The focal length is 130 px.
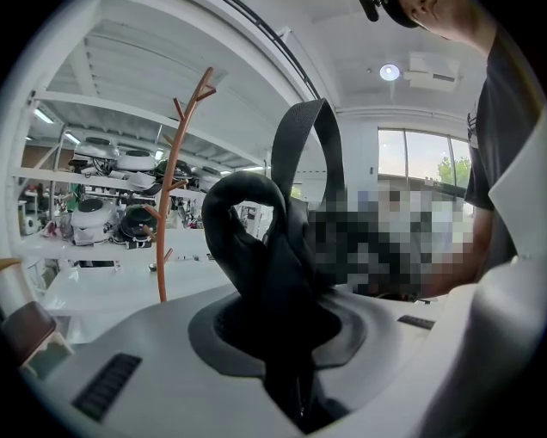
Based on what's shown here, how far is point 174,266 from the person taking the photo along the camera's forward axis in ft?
3.94

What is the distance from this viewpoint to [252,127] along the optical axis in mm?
2180

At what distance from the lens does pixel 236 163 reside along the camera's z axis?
1461 mm

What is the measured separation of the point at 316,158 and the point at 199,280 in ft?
10.64

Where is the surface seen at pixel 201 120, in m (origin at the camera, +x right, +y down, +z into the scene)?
(-1.403, -1.915, 1.968)

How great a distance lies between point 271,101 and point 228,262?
2.01m

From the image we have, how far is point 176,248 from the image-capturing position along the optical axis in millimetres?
1123

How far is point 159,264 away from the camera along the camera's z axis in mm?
448

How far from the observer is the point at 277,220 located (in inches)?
3.39

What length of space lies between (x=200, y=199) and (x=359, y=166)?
4.45 m

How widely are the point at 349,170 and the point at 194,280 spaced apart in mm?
4664

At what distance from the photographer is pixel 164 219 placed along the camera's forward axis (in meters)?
0.45

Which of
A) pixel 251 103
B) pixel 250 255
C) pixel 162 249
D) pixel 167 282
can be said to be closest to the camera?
pixel 250 255

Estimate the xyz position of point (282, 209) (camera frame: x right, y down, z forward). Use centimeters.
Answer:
(0.6, -0.6, 8.5)

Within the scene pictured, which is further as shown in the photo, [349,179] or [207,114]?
[349,179]

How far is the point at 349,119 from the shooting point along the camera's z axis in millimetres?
3451

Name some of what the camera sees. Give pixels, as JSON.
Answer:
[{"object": "padded black strap", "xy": [262, 257]}]
